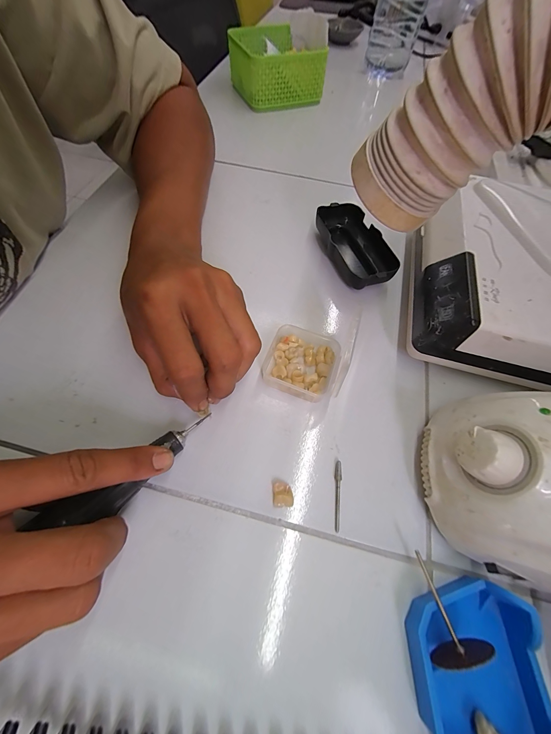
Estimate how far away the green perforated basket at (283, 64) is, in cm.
46.6
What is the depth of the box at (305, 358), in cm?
23.0
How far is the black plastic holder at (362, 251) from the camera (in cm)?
29.4
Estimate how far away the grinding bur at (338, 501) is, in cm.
19.1
